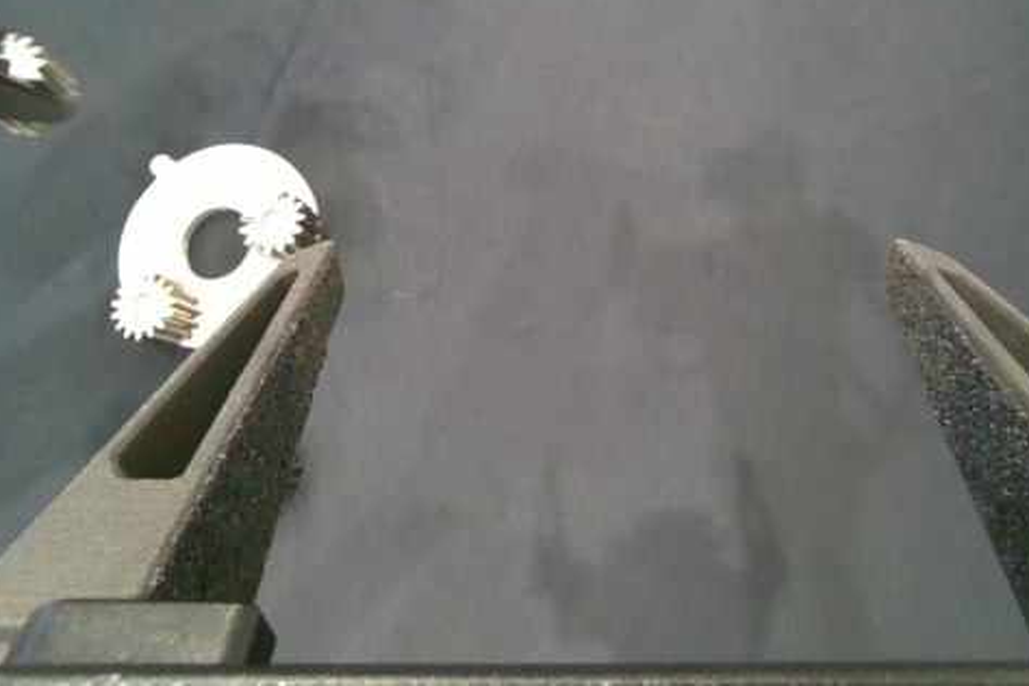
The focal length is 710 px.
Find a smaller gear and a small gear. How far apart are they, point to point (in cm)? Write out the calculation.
Smaller gear: pixel (281, 231), depth ≈ 42.9 cm
Small gear: pixel (155, 305), depth ≈ 42.0 cm
Gap in the image plane ≈ 8.6 cm
Depth gap = 42.9 - 42.0 = 0.9 cm
Total distance = sqrt(gap in the image plane^2 + depth gap^2) = sqrt(8.6^2 + 0.9^2) = 8.6 cm
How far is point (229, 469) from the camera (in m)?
0.081
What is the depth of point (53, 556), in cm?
6.8
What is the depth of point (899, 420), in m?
0.377
